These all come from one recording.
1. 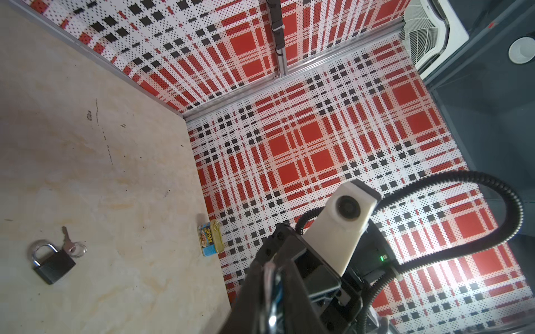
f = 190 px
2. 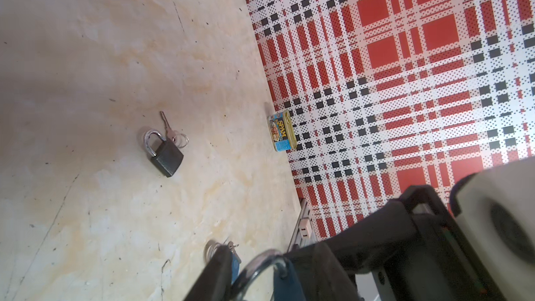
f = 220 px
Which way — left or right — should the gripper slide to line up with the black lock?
left
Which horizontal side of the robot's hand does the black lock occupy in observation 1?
left
